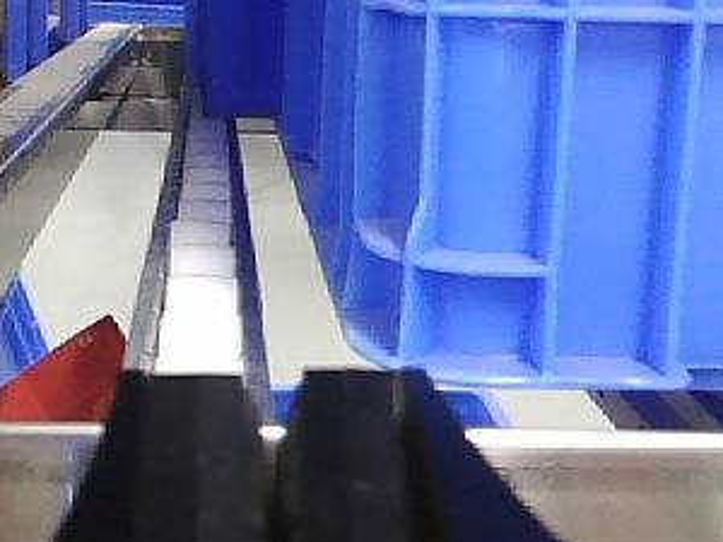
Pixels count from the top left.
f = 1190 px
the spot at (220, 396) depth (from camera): 10.6 cm.
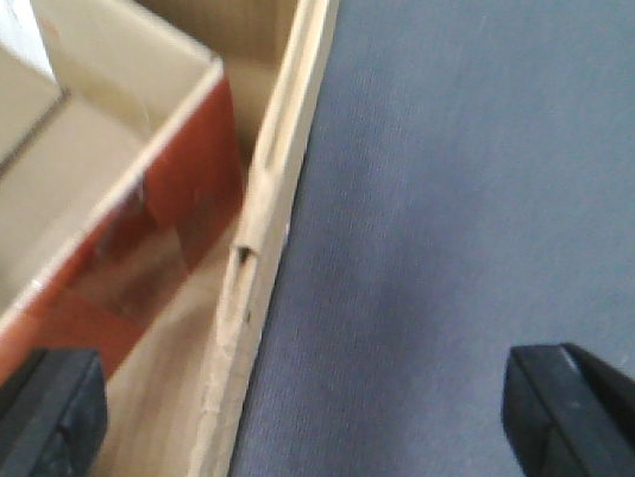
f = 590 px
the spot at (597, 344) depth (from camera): 35.8 cm.
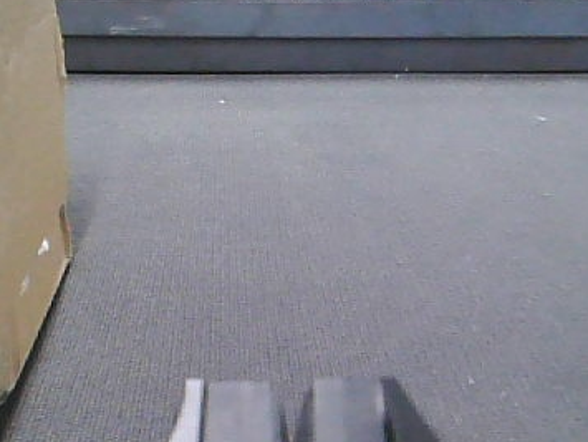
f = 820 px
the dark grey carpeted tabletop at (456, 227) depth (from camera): 55.5 cm.
